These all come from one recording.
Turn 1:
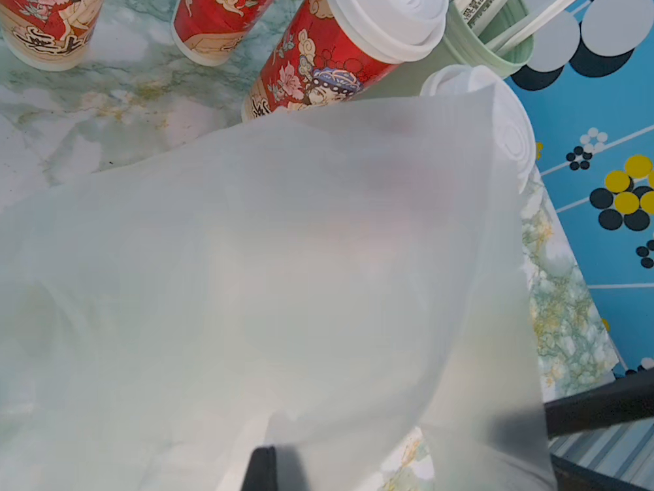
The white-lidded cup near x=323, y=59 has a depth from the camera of 0.295 meters.
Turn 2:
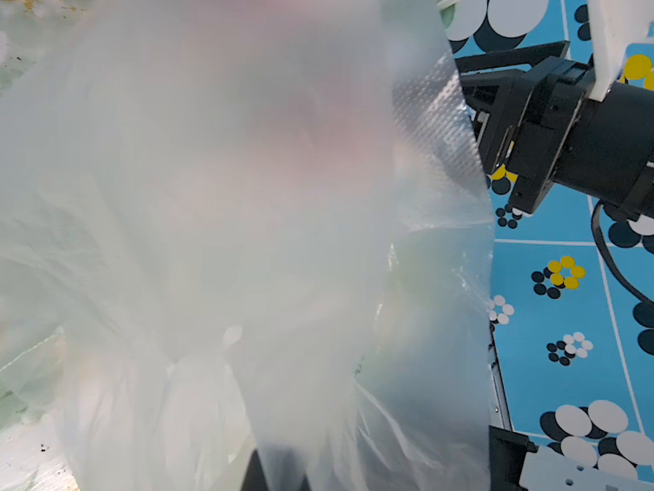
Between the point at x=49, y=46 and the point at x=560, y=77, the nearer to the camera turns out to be the point at x=560, y=77.
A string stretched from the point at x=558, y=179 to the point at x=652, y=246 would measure 0.482 meters.
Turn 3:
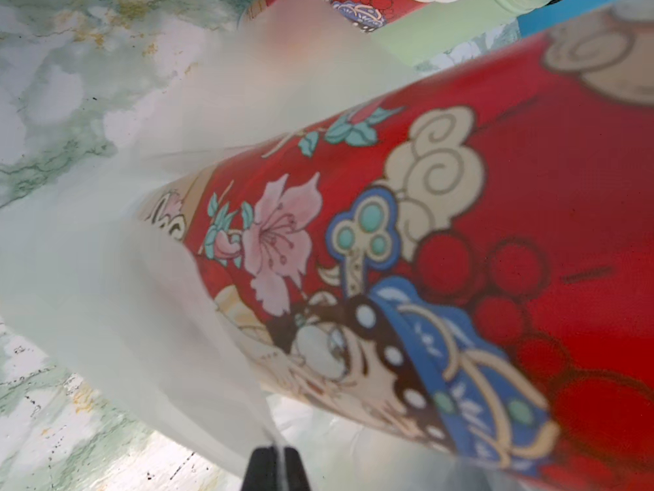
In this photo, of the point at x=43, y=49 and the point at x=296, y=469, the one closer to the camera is the point at x=296, y=469.
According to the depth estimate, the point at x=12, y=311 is 0.234 meters from the camera.
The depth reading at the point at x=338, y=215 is 0.085 meters.
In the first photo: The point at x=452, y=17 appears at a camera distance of 0.352 meters.
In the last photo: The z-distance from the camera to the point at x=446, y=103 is 0.076 meters.
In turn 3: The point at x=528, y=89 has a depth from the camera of 0.067 meters.
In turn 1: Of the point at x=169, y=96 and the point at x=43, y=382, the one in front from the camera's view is the point at x=43, y=382.
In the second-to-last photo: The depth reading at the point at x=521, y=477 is 0.441 meters.
